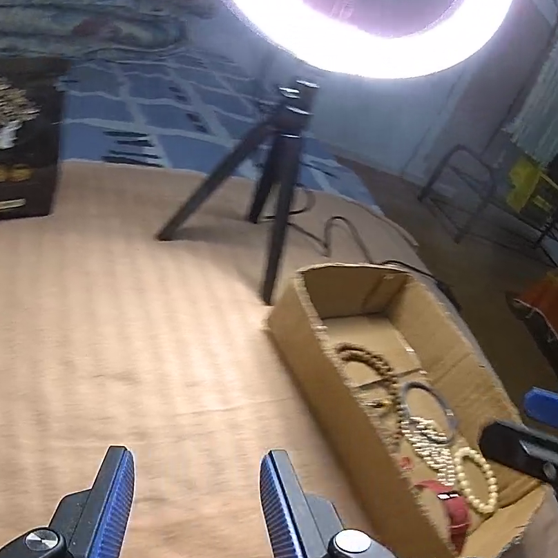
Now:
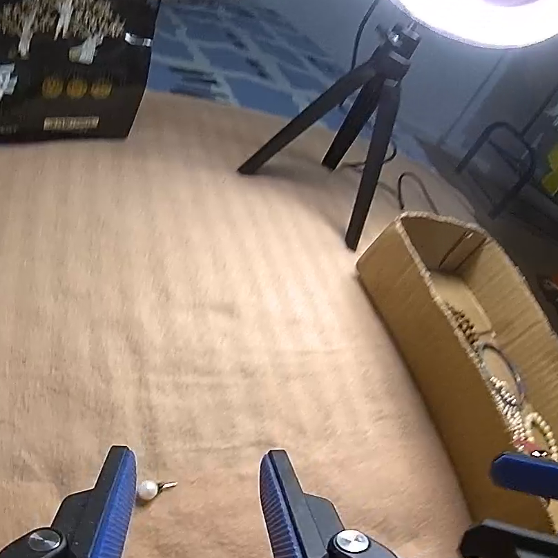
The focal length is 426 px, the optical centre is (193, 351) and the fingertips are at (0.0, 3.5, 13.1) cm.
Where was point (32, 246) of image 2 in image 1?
out of view
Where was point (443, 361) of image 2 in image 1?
[340, 411]
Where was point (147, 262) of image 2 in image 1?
[55, 337]
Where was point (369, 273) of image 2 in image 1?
[277, 327]
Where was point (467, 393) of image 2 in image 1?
[364, 441]
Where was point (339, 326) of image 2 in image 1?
[241, 384]
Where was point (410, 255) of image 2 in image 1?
[304, 308]
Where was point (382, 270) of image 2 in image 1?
[285, 324]
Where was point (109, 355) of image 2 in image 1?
[17, 424]
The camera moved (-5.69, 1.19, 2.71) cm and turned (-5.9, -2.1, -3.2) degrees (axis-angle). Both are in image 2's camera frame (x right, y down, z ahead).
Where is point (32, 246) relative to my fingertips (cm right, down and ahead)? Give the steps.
Match in image 1: out of view, so can't triangulate
Estimated depth ≈ 24.8 cm
Right of the camera ≈ -10.2 cm
Down from the camera ≈ -6.6 cm
From the fingertips = (right, down, depth) − fingertips = (-10.2, -6.6, 24.8) − (0.0, 3.5, 13.1) = (-10.2, -10.1, 11.7) cm
Between the fingers? no
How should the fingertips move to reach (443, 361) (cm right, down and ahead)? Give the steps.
Match in image 1: (340, 411)
Lens distortion: too large to triangulate
Estimated depth ≈ 24.8 cm
Right of the camera ≈ 16.6 cm
Down from the camera ≈ 0.7 cm
From the fingertips = (right, down, depth) − fingertips = (16.6, 0.7, 24.8) − (0.0, 3.5, 13.1) = (16.6, -2.8, 11.7) cm
Between the fingers? no
